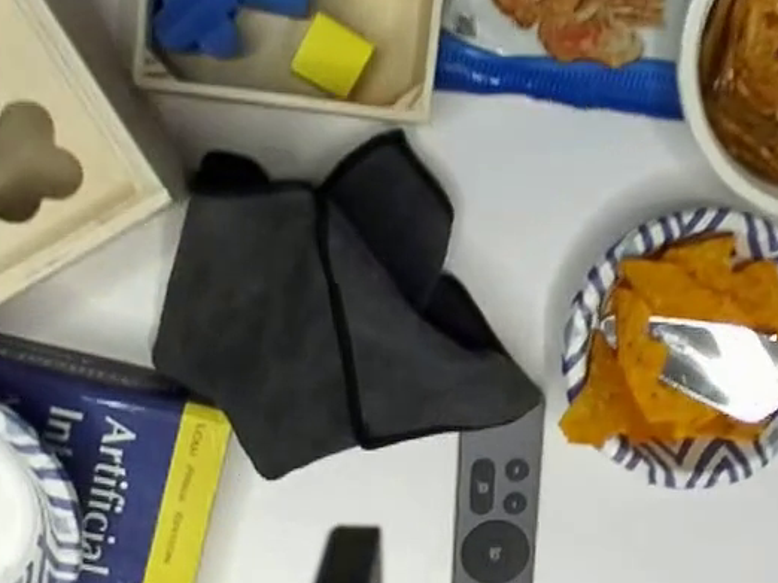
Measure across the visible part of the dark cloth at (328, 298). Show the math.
Actual size ≈ 13.7 cm
Edge pixels: (301, 180), (363, 447)
Size in the image = sqrt((363 - 301)^2 + (447 - 180)^2) = 274 px
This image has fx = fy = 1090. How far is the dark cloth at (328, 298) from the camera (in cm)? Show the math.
Distance = focal length * actual size / size in the image = 1090 * 13.7 / 274 = 54.5 cm
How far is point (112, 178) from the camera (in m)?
0.419
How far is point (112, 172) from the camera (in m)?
0.419
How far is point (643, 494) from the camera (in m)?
0.625
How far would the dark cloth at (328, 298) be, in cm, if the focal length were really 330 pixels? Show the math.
Distance = focal length * actual size / size in the image = 330 * 13.7 / 274 = 16.5 cm
